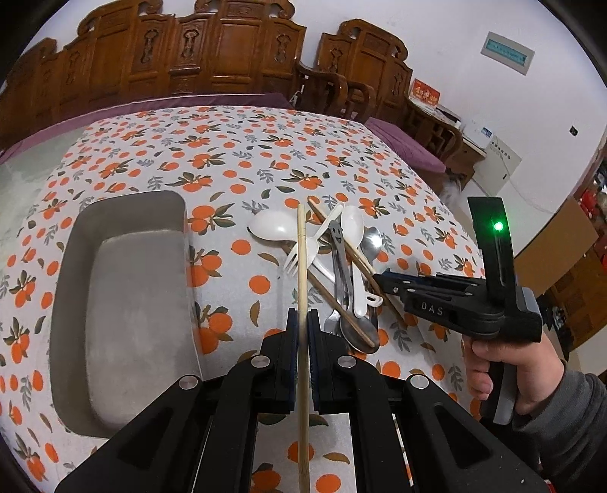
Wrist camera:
Estimate how far from the lens the point at (378,324) is. Use cm. Digits only. 22.9
Estimate how far from the lens the point at (370,227) is. Use cm. Digits only. 32.5
Estimate how far from the lens the point at (386,131) is. Use cm. Digits only. 104.0
Estimate how far from the lens the point at (422,345) is. Use cm. Digits only. 22.5
Estimate how far from the lens the point at (249,177) is. Use cm. Digits only. 32.3
Estimate how far from the lens the point at (502,268) is. Use cm. Digits only. 12.1
Need depth of the point at (353,338) from the camera. Use cm. Digits only. 20.4
